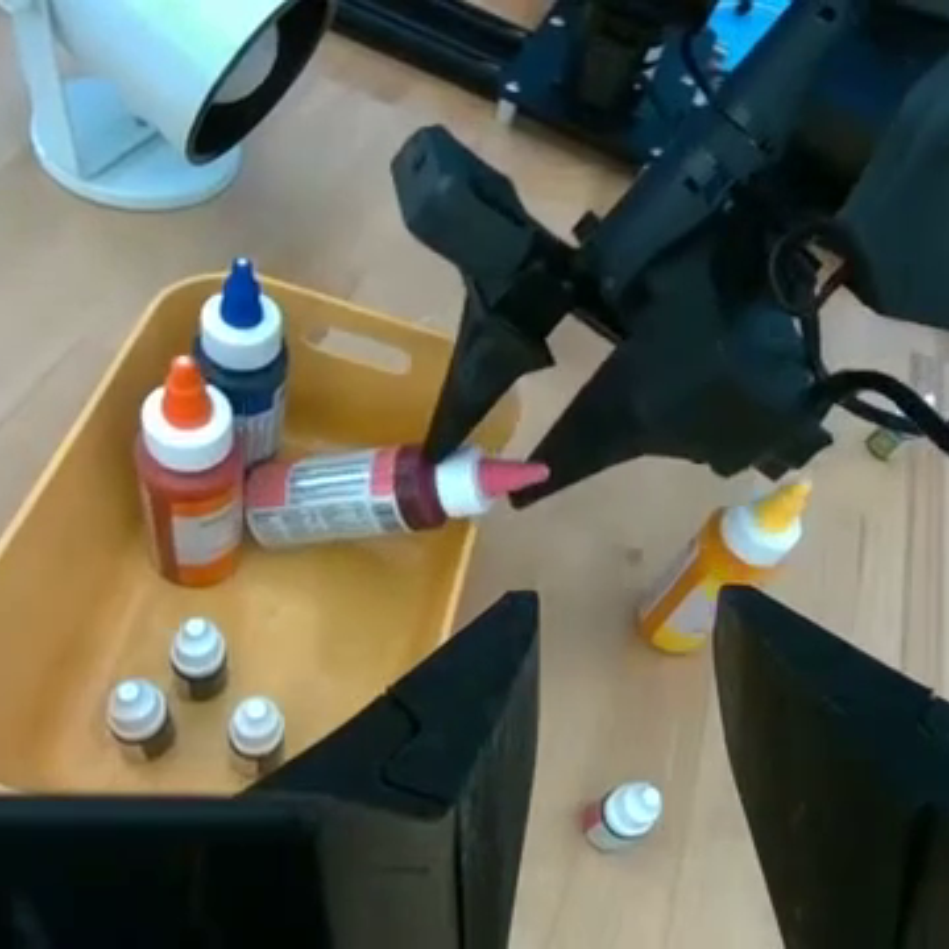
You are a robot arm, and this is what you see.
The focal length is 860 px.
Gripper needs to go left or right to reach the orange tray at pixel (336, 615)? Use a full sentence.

Compared with the jaws, the orange tray at pixel (336, 615) is off to the left.

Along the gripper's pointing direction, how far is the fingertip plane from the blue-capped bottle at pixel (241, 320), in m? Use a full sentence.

Only counting the approach direction, the blue-capped bottle at pixel (241, 320) is forward of the fingertip plane by 0.195 meters.

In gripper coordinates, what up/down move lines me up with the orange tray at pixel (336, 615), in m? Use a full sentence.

The gripper's vertical error to the orange tray at pixel (336, 615), expressed in its own frame, is 0.115 meters down.

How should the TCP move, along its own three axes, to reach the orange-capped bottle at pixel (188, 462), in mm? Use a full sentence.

In the end effector's frame, the offset from the fingertips to the orange-capped bottle at pixel (188, 462) is 126 millimeters left, 32 millimeters down and 164 millimeters forward.

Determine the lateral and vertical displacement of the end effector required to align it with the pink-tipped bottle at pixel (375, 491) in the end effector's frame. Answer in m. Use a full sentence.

Aligning the claw with the pink-tipped bottle at pixel (375, 491) in the gripper frame takes 0.075 meters left and 0.057 meters down.

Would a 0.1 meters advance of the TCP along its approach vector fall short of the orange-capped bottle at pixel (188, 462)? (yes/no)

Yes.

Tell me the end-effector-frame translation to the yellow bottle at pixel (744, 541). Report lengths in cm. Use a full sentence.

The TCP reaches the yellow bottle at pixel (744, 541) after a tool-frame translation of 6.8 centimeters right, 8.3 centimeters down and 21.5 centimeters forward.

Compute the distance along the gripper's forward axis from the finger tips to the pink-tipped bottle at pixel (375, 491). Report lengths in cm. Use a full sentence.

Moving straight along its axis, the tool tip reaches the level of the pink-tipped bottle at pixel (375, 491) after 20.4 centimeters.

